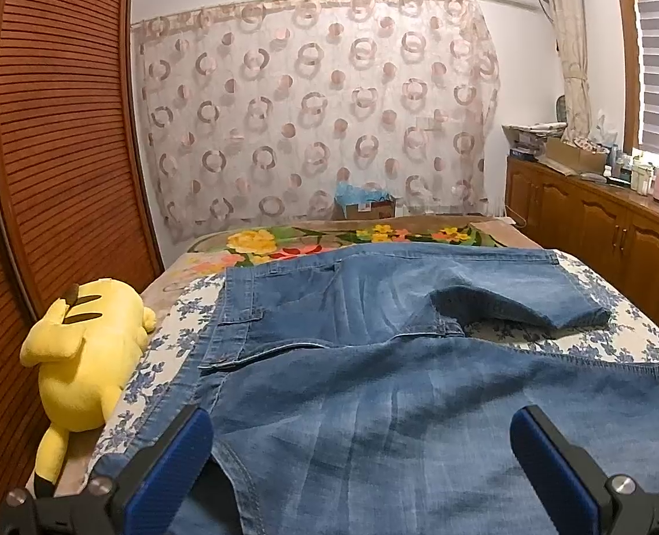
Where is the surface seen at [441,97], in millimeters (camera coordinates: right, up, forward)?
(676, 1099, 2002)

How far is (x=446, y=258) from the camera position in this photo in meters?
0.52

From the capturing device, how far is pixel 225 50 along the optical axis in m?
1.84

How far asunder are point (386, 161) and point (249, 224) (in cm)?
97.0

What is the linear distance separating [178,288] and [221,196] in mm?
1288

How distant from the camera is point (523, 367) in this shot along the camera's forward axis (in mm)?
282

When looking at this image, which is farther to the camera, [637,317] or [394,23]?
[394,23]

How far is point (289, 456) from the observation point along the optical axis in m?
0.20

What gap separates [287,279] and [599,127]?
2.16m

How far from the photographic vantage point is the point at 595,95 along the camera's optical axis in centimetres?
158.1

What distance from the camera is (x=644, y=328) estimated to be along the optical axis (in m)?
0.34

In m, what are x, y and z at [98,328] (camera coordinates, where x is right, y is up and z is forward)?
(-0.473, -0.108, 0.604)

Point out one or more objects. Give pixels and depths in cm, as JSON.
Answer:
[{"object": "pants", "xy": [396, 431], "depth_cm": 23.1}, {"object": "bed", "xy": [627, 338], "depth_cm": 32.5}]

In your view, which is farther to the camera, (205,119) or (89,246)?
(205,119)

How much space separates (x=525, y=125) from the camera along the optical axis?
2089 millimetres

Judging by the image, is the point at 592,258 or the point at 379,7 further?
the point at 379,7

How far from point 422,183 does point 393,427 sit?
217.0cm

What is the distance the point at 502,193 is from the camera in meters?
2.29
